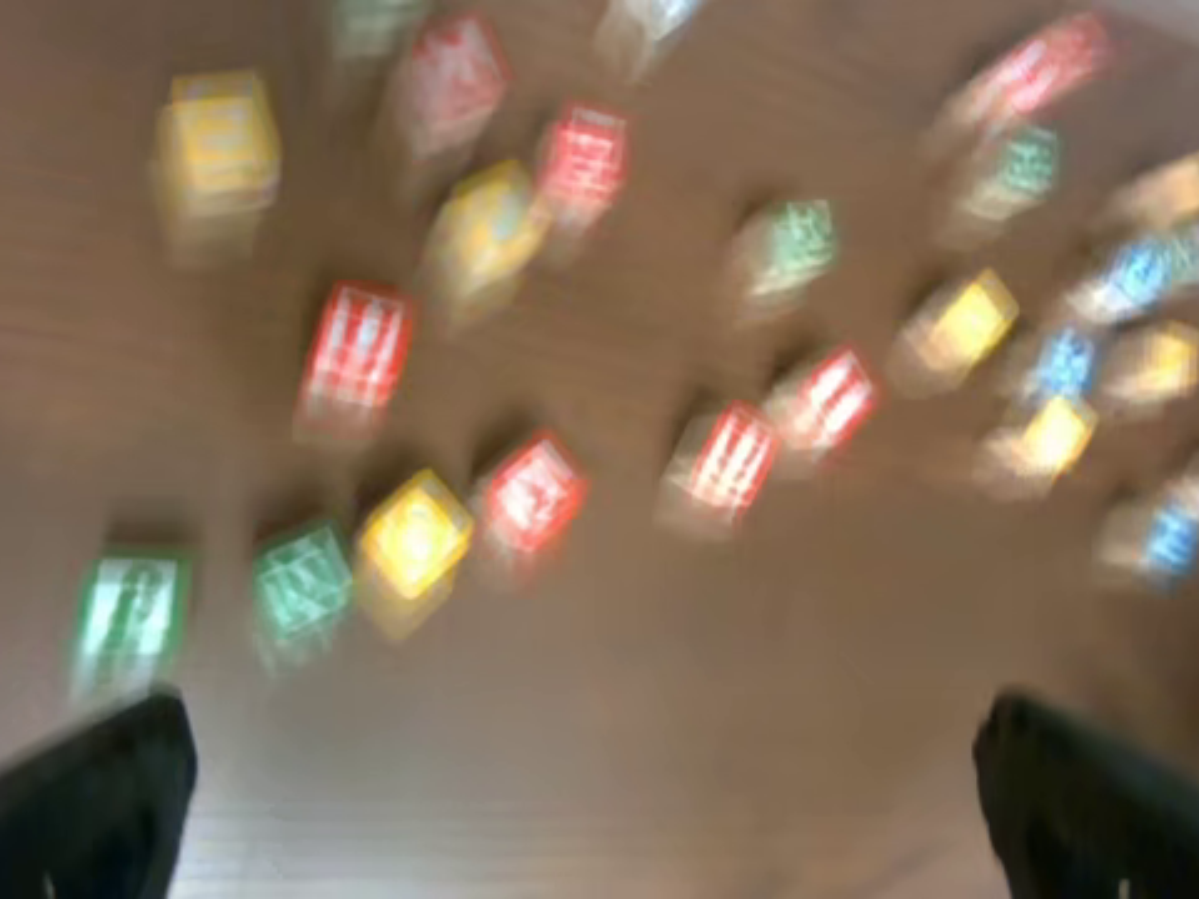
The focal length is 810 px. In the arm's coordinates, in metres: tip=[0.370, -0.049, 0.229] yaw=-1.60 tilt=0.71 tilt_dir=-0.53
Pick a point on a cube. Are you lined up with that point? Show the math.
Cube: pixel (363, 333)
Going straight down, the gripper lands at: (340, 620)
Error right in the image ~ -0.002 m
Error up in the image ~ 0.104 m
Image right, in the arm's axes = (cos(yaw), sin(yaw)) = (cos(-1.60), sin(-1.60)) = (-0.029, -1.000)
Image up, in the arm's axes = (-sin(yaw), cos(yaw)) = (1.000, -0.029)
Move = error right * image right + error up * image up = -0.002 * (-0.029, -1.000) + 0.104 * (1.000, -0.029) = (0.104, -0.001) m
Goal = tip + move = (0.370, -0.049) + (0.104, -0.001) = (0.474, -0.050) m
Length of the move = sqrt(0.104**2 + (-0.001)**2) = 0.104 m
Lined up (within 0.02 m)? 0.104 >= 0.02, so no
